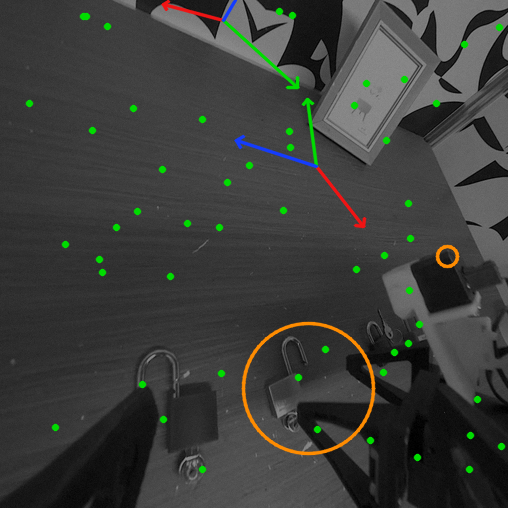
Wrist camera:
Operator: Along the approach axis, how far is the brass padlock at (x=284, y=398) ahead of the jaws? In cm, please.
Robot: 12.0 cm
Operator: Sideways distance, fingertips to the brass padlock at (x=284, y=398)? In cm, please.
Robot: left 0.3 cm
